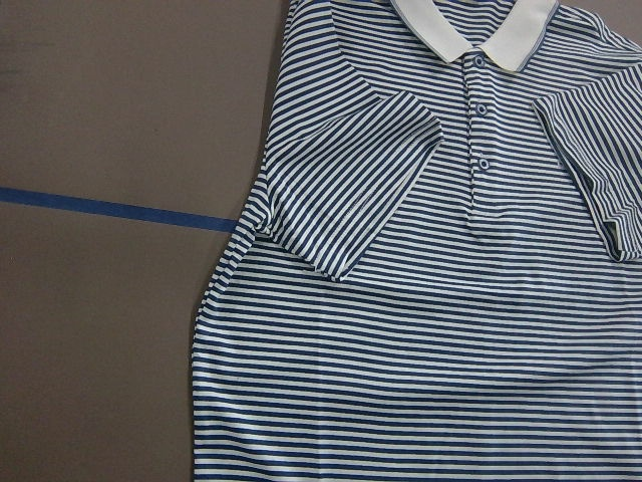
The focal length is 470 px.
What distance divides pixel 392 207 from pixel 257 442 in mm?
198

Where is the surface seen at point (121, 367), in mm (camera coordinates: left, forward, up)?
(133, 310, -82)

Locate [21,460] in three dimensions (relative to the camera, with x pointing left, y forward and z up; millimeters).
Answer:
(184, 285, -133)

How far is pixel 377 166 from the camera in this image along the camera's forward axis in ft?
1.227

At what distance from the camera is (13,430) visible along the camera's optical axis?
11.32 inches

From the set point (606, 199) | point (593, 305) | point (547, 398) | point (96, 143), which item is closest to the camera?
point (96, 143)

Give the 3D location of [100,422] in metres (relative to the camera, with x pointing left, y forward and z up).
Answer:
(0.142, 0.299, -0.114)

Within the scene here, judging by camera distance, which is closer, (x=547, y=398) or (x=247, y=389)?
(x=247, y=389)

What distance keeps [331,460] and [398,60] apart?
33.1cm

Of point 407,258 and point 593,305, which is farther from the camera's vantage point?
point 593,305

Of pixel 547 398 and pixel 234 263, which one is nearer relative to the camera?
pixel 234 263

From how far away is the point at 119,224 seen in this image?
0.331m

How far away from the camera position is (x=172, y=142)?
1.159 ft

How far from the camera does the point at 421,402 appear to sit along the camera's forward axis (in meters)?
0.345

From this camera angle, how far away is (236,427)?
31.4 cm

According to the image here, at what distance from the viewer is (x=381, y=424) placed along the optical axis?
1.101ft

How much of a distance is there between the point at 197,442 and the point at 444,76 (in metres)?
0.359

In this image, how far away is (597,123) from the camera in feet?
1.447

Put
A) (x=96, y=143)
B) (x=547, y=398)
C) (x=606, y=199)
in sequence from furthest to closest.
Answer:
(x=606, y=199), (x=547, y=398), (x=96, y=143)

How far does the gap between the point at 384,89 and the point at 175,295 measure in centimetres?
24.3

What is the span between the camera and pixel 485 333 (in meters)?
0.367

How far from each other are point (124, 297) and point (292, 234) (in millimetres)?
124

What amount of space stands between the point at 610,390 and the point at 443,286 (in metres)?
0.163
